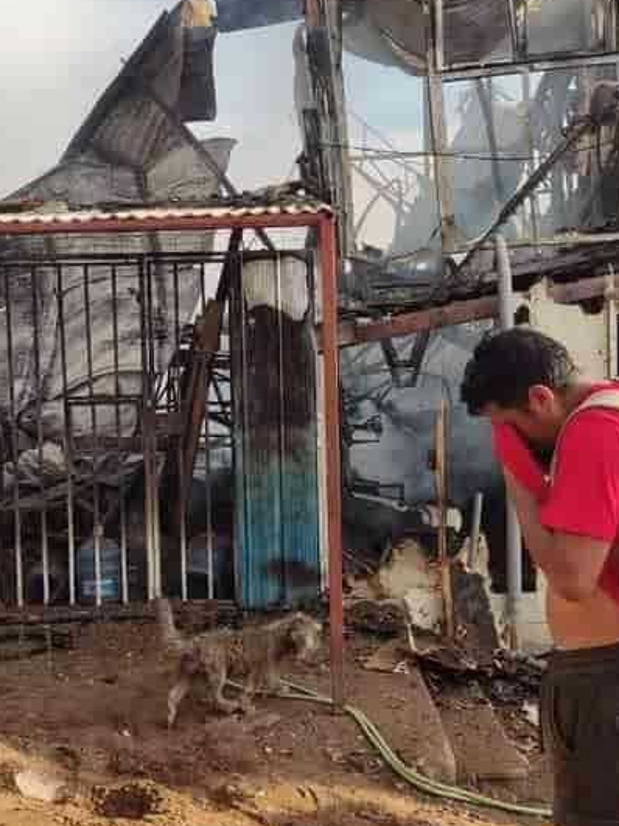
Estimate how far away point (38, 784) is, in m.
4.93
